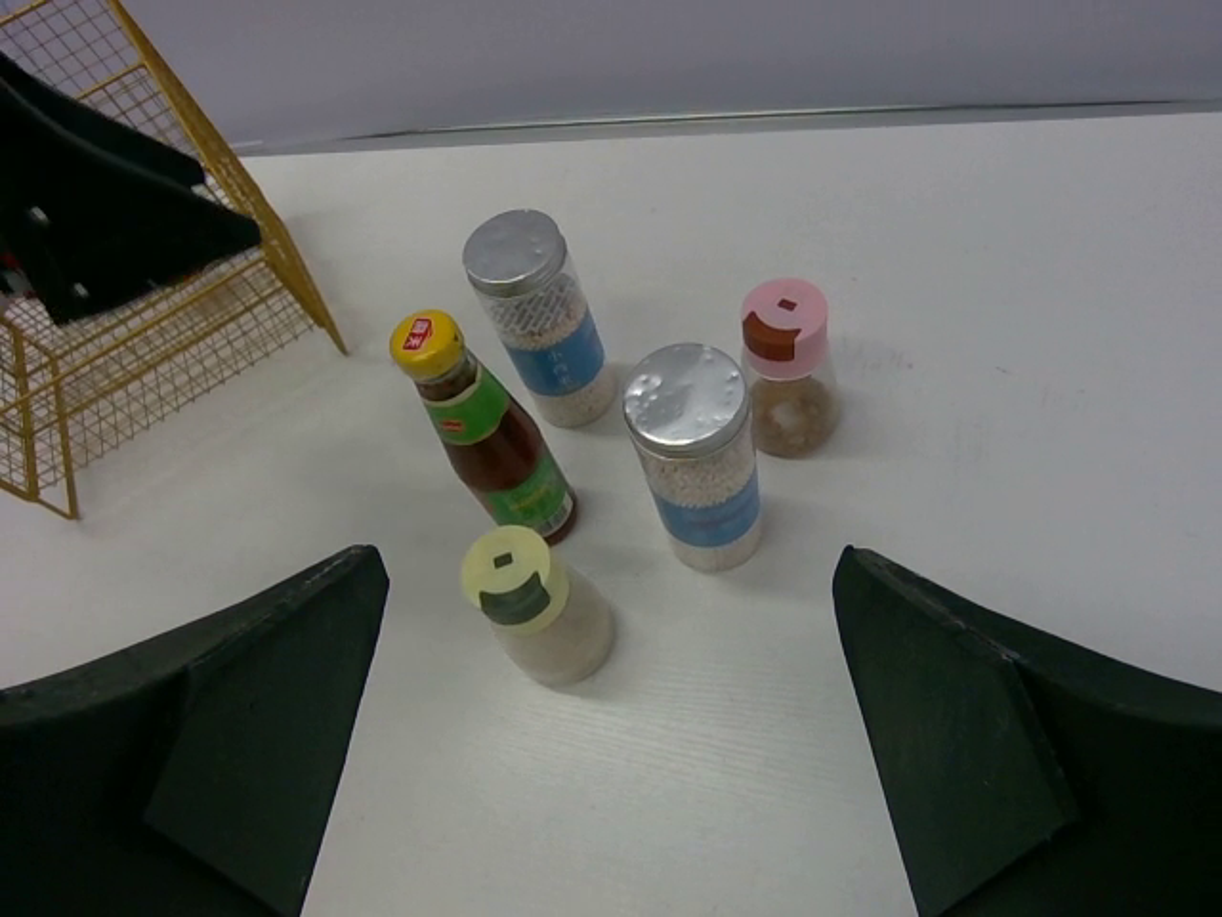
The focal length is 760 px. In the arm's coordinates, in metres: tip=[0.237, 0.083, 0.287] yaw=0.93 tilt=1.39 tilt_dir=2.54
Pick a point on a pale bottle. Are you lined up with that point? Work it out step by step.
Pale bottle: pixel (531, 604)
Spot straight below the gripper: (733, 770)
Error right in the picture: about -0.082 m
Error up in the picture: about 0.063 m
Picture right, in the arm's axes = (cos(yaw), sin(yaw)) = (cos(0.93), sin(0.93)) = (0.598, 0.802)
Picture up, in the arm's axes = (-sin(yaw), cos(yaw)) = (-0.802, 0.598)
Move = error right * picture right + error up * picture up = -0.082 * (0.598, 0.802) + 0.063 * (-0.802, 0.598) = (-0.100, -0.028) m
Goal = tip + move = (0.237, 0.083) + (-0.100, -0.028) = (0.137, 0.055) m
Distance to move = sqrt((-0.100)^2 + (-0.028)^2) = 0.104 m
Lined up (within 0.02 m)? 0.104 >= 0.02, so no
